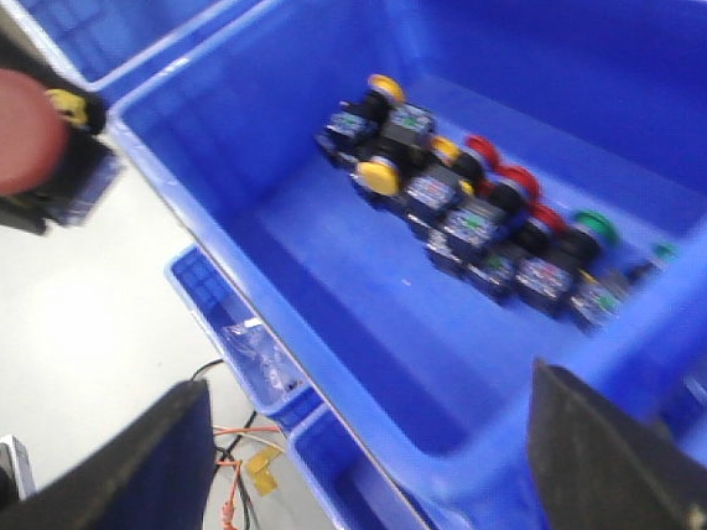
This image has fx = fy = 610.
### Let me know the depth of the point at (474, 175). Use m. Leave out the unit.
0.48

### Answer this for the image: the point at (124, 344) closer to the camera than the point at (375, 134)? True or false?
False.

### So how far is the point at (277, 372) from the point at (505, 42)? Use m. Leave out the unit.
0.73

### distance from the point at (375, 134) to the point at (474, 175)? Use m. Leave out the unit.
0.12

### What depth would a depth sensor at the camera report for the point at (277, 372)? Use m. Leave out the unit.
1.09

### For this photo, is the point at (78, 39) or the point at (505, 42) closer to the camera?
point at (505, 42)

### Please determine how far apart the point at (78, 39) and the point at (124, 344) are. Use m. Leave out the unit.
0.92

